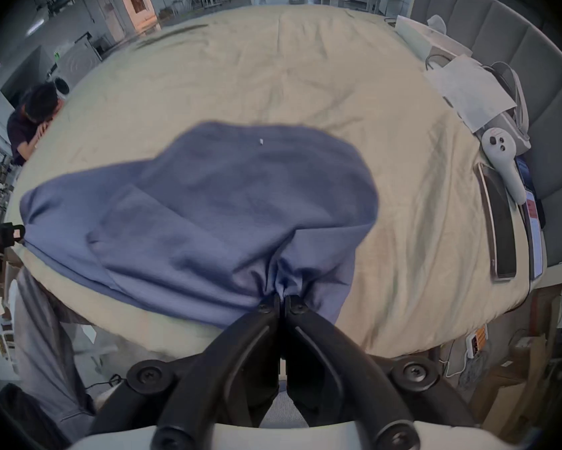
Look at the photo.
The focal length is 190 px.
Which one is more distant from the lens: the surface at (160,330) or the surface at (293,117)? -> The surface at (293,117) sits farther back.
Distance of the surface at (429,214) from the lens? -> The depth is 14.6 centimetres.
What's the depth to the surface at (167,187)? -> I'd estimate 16.3 centimetres.
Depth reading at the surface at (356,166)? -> About 16.2 centimetres from the camera.
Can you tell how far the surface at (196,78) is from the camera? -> It's about 22.5 centimetres away.
